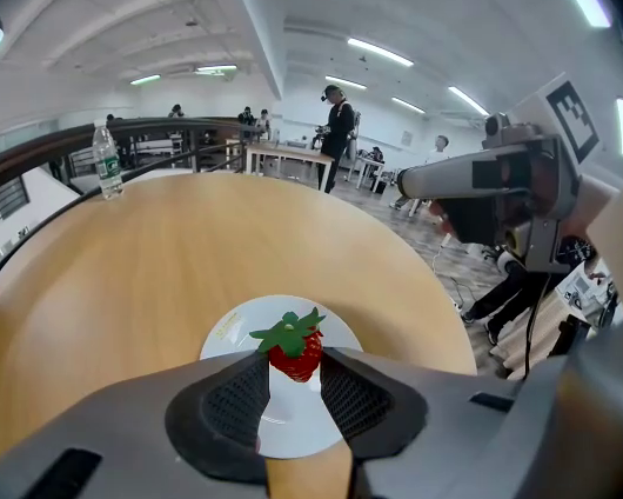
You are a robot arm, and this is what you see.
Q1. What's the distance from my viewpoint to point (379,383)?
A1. 5.5 cm

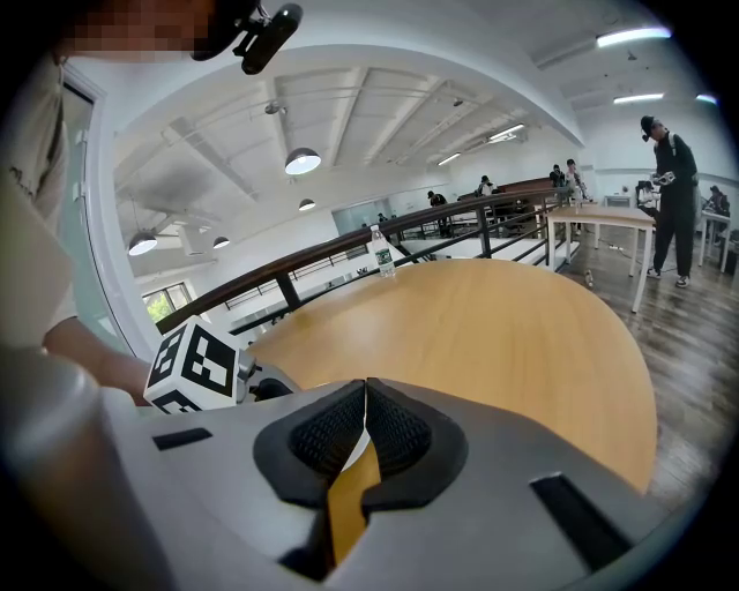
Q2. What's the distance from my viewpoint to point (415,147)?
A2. 473.7 cm

